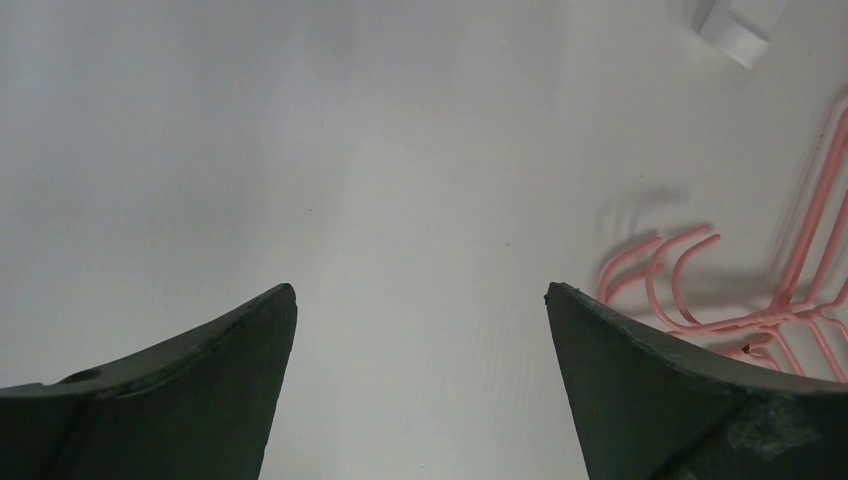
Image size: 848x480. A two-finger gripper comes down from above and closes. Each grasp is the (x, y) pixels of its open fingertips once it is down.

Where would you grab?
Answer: [[708, 347], [709, 298]]

